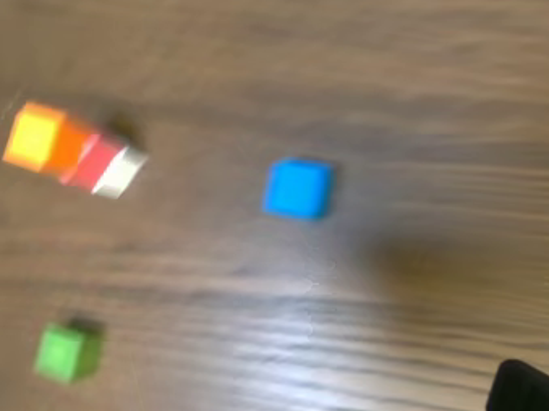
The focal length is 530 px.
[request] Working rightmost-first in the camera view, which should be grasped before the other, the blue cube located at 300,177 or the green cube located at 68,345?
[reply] the blue cube
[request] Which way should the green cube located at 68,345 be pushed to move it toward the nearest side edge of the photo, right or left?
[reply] left
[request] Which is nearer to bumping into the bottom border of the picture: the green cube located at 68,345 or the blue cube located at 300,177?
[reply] the green cube
